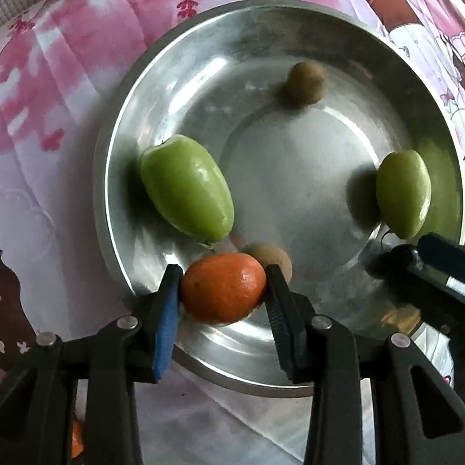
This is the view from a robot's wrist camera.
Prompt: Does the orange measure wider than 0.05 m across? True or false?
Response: false

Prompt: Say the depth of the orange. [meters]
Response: Estimated at 0.099 m.

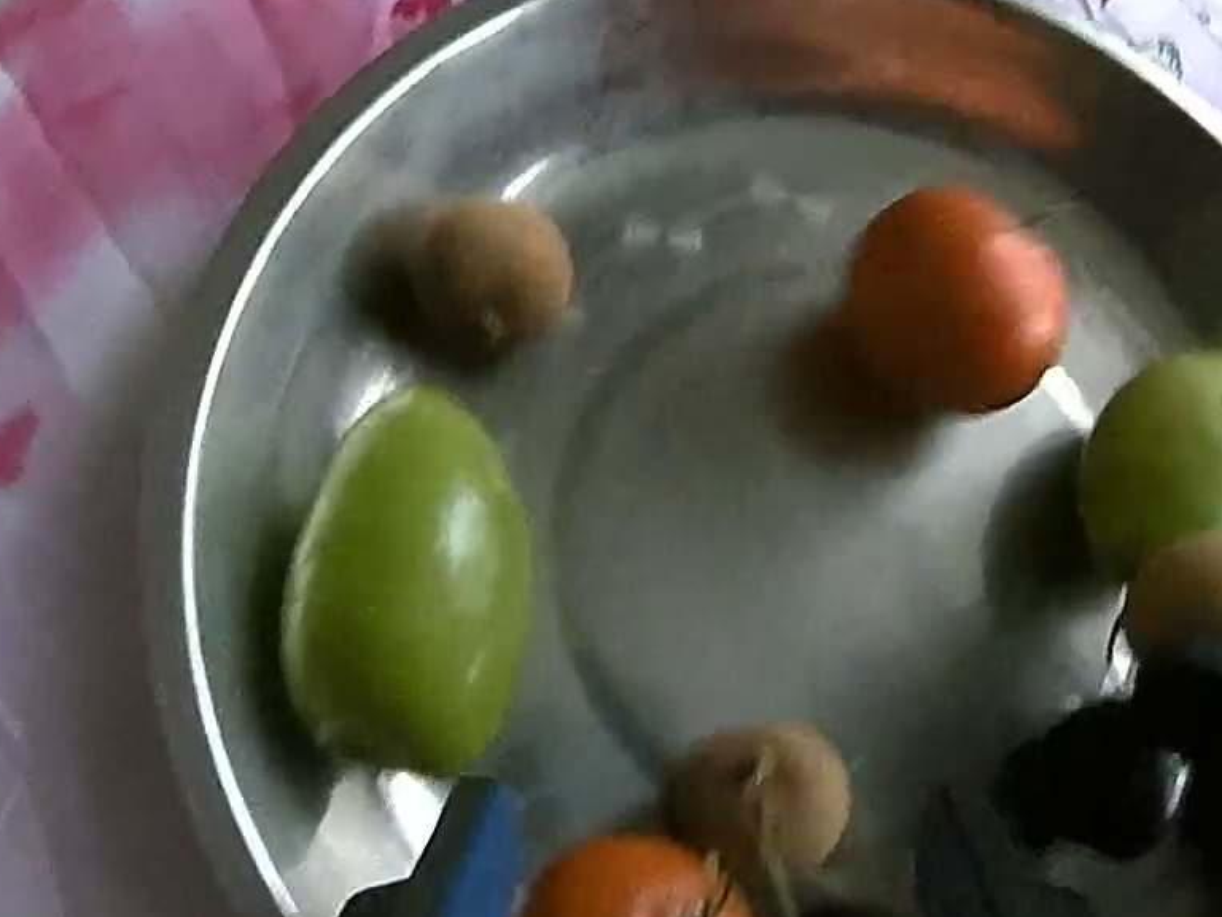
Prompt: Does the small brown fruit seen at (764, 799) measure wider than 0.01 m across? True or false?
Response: true

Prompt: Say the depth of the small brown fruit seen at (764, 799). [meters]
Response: Estimated at 0.142 m.

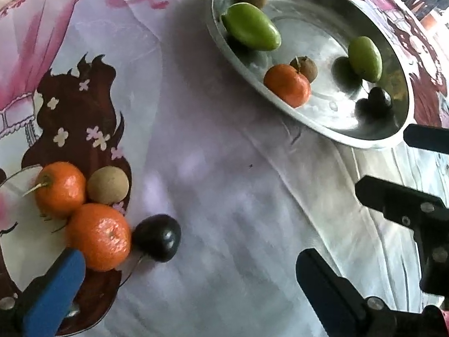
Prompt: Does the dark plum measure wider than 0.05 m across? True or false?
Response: false

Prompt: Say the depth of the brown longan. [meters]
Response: Estimated at 0.152 m.

